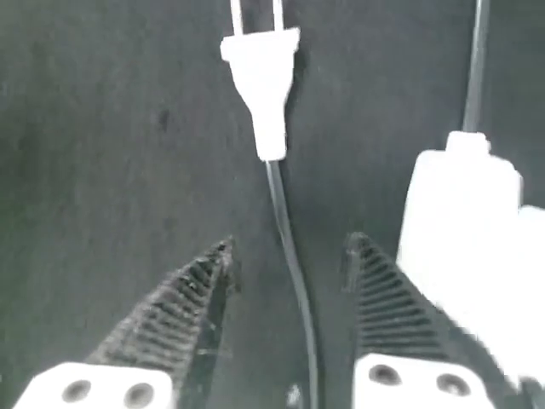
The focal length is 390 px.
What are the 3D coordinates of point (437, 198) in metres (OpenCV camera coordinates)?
(0.058, 0.000, 0.134)

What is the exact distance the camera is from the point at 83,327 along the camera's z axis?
0.154 meters

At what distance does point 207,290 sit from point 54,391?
42 millimetres

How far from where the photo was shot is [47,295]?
150 mm

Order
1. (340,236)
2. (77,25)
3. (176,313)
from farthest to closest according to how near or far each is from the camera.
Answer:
(340,236), (77,25), (176,313)

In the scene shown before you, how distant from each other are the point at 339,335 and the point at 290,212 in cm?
5.7

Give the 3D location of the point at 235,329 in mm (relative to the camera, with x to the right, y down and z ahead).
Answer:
(-13, 53, 157)

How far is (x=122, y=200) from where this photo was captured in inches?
5.58

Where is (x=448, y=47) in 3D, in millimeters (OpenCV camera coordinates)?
(62, -52, 133)

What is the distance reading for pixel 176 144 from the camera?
137 millimetres

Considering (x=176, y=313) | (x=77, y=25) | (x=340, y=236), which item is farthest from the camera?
(x=340, y=236)

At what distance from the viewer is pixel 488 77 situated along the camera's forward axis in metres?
0.136

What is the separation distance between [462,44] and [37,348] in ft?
0.645

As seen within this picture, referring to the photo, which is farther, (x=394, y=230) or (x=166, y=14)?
(x=394, y=230)

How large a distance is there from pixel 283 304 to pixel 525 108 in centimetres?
11.6

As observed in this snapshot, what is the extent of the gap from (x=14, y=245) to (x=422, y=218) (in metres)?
0.151

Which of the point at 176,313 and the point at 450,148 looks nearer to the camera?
the point at 176,313

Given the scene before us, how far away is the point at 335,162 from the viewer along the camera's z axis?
0.142 meters

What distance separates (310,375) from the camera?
16.4 cm

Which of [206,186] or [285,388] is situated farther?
[285,388]

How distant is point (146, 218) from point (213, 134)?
0.040 m

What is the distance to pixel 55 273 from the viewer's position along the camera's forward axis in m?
0.148

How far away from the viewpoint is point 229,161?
14.0 cm
